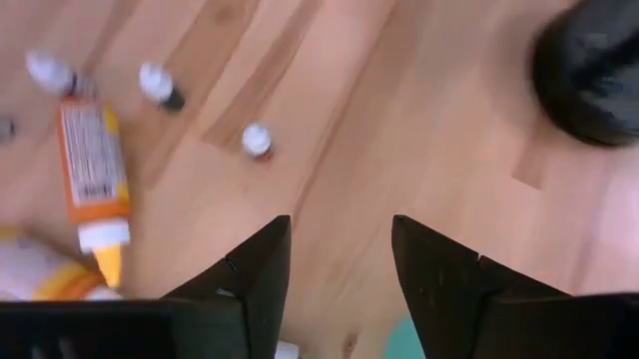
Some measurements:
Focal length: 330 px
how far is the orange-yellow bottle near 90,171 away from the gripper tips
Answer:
176mm
